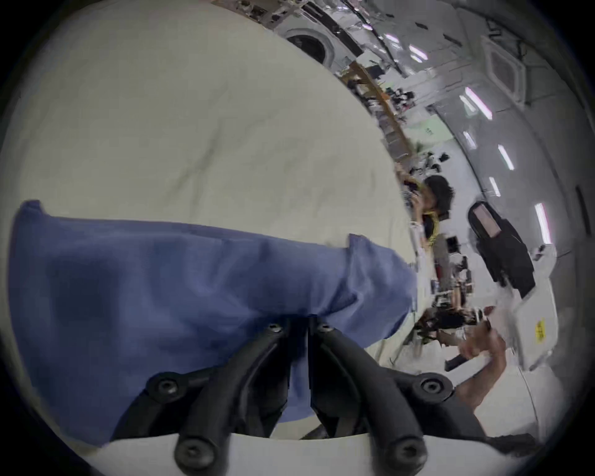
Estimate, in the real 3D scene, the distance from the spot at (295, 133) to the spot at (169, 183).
Estimated: 19.8 centimeters.
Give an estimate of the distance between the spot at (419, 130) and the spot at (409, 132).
Somewhere around 33.5 centimeters.
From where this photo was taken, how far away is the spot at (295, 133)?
It's about 23.4 centimeters away.
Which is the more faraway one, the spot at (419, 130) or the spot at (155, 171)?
It's the spot at (419, 130).
